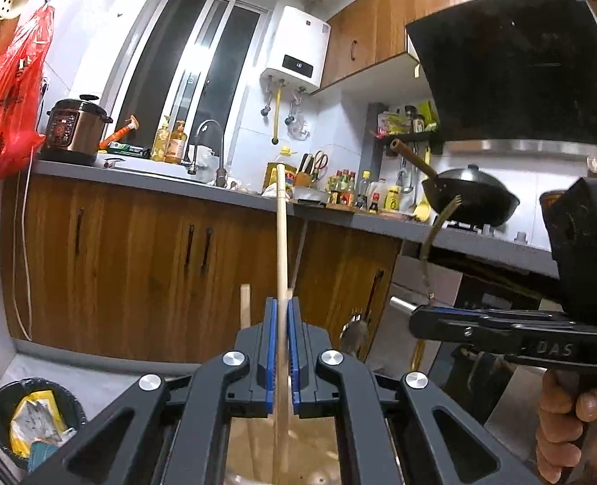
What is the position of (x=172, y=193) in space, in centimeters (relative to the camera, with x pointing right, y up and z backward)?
(-41.7, 16.3, -81.3)

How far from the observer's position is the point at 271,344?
90 millimetres

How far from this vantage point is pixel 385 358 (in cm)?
63.4

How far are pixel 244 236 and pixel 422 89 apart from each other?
1.117 m

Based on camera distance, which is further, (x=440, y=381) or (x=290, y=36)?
(x=290, y=36)

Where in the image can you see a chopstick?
(281,235)

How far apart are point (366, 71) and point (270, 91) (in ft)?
1.990

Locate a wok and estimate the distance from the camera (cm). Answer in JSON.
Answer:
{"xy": [473, 198], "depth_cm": 65.5}

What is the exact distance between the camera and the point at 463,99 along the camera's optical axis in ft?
2.766

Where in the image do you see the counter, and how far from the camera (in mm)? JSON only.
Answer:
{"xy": [144, 176], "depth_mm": 739}

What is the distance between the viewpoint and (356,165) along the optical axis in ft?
4.958

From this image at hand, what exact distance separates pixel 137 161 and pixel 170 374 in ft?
3.439

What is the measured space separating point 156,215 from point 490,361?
1.001 m

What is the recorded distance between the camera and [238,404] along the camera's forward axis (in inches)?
2.55

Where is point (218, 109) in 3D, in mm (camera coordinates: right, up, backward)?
(-491, 841, -1487)

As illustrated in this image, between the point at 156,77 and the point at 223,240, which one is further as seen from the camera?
the point at 156,77

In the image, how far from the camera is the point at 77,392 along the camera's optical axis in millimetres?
603

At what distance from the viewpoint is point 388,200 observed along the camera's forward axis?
132.5 centimetres

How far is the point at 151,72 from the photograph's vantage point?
1.217 meters

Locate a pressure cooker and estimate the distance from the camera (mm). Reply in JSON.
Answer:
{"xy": [76, 133], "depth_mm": 682}

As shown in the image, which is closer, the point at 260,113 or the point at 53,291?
the point at 53,291
